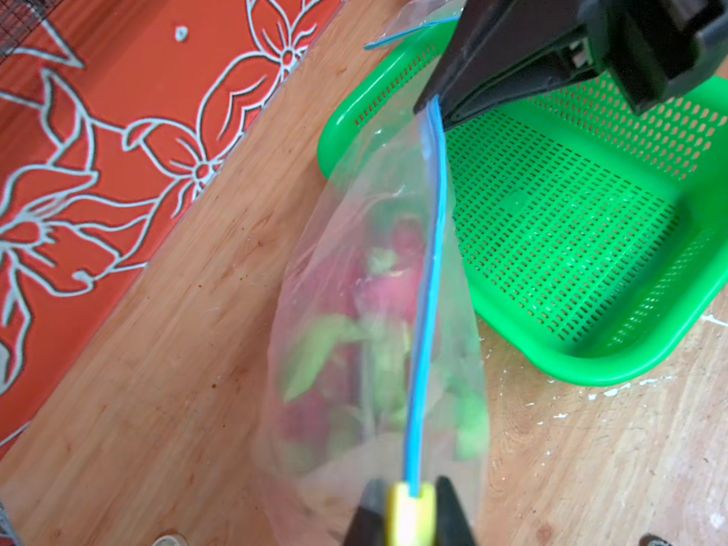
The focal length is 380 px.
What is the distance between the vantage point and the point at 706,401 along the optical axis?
11.12 inches

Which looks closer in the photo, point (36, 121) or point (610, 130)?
point (610, 130)

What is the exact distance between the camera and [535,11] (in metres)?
0.133

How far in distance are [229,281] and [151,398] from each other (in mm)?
161

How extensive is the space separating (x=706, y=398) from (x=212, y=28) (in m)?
0.698

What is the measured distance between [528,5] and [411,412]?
0.139 metres

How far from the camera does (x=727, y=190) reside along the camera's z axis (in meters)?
0.294

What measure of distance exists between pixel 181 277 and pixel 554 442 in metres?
0.499

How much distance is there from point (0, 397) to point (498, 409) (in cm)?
61.6

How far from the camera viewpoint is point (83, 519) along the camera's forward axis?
18.34 inches

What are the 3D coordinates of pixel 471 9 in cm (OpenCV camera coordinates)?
(4.3, -9.7, 14.8)

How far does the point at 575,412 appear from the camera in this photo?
1.038 ft

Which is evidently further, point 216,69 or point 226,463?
point 216,69

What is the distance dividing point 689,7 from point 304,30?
66.5 cm

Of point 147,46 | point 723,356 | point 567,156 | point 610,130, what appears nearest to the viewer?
point 723,356

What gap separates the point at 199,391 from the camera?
47.4cm

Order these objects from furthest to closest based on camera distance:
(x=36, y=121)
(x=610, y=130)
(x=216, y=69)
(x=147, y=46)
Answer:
(x=216, y=69) → (x=147, y=46) → (x=36, y=121) → (x=610, y=130)

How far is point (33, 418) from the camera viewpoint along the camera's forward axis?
55.5cm

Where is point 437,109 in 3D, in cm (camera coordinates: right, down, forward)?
(2.9, -5.8, 14.5)

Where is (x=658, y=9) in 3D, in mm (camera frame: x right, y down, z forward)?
(99, -83, 119)

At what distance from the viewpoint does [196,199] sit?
629 mm

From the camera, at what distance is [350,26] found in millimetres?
644

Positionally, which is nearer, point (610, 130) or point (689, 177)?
point (689, 177)
